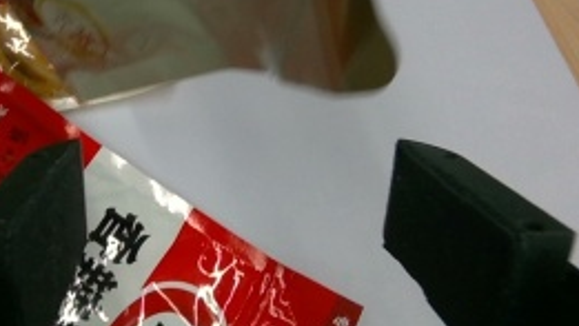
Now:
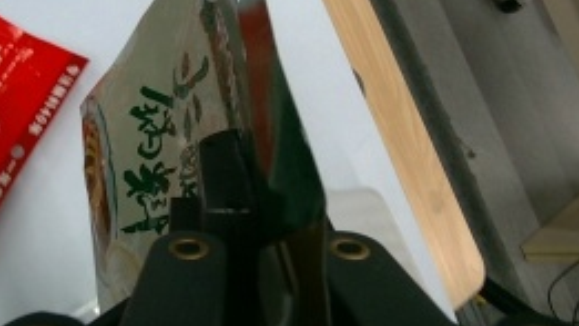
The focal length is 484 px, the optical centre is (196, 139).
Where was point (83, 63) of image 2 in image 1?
[354, 311]
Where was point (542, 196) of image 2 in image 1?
out of view
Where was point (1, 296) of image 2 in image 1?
out of view
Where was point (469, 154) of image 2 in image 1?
out of view
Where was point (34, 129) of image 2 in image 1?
out of view
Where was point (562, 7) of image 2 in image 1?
out of view
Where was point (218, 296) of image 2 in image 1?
on the gripper
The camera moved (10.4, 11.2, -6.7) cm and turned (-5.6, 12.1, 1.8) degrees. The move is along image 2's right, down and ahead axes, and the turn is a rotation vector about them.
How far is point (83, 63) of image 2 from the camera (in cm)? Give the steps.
In image 1: (354, 311)
Lens distortion: small
Corrected for the turn = (354, 311) rotated by (5.6, -12.1, -1.8) degrees = (248, 250)
Parallax in y = 250 - 63 = 187 px
Pixels from centre = 250 - 139 = 111 px
Depth = (focal length × move down - pixels from centre × move ahead) / parallax = (484 × 11.2 - 111 × (-6.7)) / 187 = (5420.8 - (-743.7)) / 187 = 6164.5 / 187 = 33.0 cm
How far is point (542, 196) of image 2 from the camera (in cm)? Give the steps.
In image 1: out of view, so can't triangulate
Depth by eye ≈ 152.9 cm
